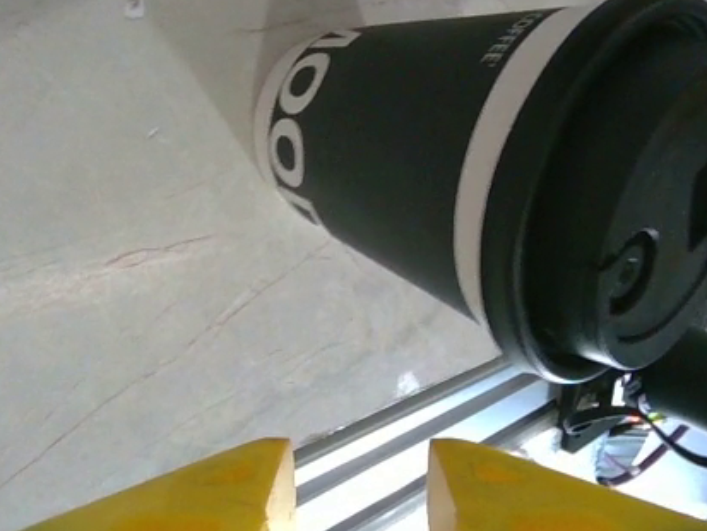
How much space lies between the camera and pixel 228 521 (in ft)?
0.231

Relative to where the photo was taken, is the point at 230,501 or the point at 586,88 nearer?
the point at 230,501

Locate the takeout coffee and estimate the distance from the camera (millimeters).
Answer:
(399, 173), 150 millimeters

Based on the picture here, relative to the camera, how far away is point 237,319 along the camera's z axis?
228 mm

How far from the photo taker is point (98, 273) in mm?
191

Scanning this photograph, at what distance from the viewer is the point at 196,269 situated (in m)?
0.212

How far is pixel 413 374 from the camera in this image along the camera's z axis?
30.3 cm

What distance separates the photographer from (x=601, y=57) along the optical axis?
0.406 ft

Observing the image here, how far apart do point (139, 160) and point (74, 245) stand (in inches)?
1.16

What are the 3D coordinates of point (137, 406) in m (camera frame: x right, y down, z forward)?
(-0.067, 0.044, 0.213)

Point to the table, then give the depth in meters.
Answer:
(24, 149), 0.167 meters

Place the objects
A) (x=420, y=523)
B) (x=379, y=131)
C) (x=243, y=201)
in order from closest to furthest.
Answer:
(x=379, y=131) → (x=243, y=201) → (x=420, y=523)

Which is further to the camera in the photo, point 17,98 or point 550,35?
point 17,98

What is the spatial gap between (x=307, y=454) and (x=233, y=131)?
136 mm

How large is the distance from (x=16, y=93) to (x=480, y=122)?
0.113m

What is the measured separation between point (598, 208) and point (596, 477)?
412mm

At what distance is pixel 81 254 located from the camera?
7.30 inches

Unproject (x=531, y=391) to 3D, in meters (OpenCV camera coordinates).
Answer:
(0.099, 0.070, 0.380)

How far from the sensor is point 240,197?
21.4 cm
